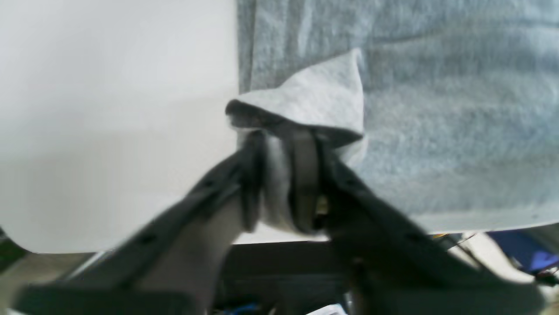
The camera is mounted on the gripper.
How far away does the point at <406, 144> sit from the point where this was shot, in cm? 16.1 cm or so.
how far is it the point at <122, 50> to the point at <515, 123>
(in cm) Around 28.5 cm, point to point.
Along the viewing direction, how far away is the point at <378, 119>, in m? Estimated at 0.160 m.
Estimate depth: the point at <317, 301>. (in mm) Close to 548 mm.
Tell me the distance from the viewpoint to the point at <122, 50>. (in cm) The camera is 17.2 cm from the point at <122, 50>.
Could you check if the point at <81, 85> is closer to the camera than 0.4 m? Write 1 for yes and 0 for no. 1
